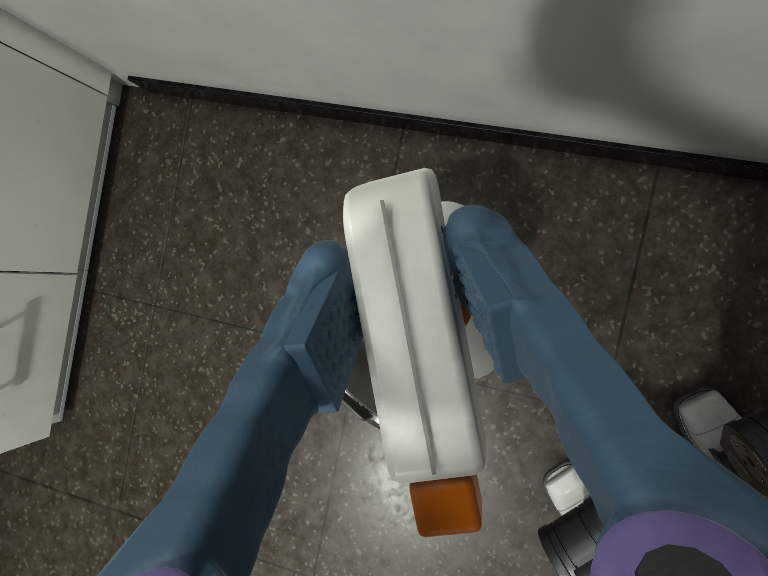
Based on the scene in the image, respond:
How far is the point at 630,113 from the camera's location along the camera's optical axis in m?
0.877

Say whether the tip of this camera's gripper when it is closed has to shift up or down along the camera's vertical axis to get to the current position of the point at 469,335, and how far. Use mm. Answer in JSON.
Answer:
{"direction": "down", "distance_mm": 26}

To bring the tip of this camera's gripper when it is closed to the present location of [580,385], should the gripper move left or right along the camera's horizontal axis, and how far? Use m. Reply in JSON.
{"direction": "right", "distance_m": 0.024}

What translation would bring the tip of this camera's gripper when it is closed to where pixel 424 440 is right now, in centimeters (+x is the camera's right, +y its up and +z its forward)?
(0.3, -4.1, -2.0)

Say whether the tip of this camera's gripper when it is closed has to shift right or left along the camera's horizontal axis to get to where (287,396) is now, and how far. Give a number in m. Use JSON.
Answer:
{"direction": "left", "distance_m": 0.026}

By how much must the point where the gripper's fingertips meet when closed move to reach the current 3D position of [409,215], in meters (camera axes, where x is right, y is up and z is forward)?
(0.000, 0.013, -0.016)

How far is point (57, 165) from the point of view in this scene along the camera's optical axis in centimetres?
117.6

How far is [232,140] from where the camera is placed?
1317mm

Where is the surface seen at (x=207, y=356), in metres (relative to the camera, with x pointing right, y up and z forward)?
(-0.484, -0.188, 1.336)

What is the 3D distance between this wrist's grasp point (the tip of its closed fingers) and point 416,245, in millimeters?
18

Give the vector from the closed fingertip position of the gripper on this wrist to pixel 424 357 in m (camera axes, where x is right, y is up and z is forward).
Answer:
(0.003, -0.021, -0.019)

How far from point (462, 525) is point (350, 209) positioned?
0.268ft

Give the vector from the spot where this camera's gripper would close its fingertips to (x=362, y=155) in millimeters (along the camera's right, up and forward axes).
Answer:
(-61, 333, 1109)

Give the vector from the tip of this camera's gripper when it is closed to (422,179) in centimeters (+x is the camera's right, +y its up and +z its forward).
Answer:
(0.3, 2.3, -1.2)

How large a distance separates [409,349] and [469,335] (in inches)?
4.28

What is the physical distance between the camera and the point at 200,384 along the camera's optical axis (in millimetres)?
1341

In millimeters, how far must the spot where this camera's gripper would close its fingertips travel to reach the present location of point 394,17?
690

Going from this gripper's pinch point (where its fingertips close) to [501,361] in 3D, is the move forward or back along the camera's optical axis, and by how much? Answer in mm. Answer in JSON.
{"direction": "back", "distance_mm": 33}

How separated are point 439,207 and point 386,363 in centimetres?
4.8

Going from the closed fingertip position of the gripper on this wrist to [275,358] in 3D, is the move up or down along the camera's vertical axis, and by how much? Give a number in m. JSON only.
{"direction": "down", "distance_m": 0.020}
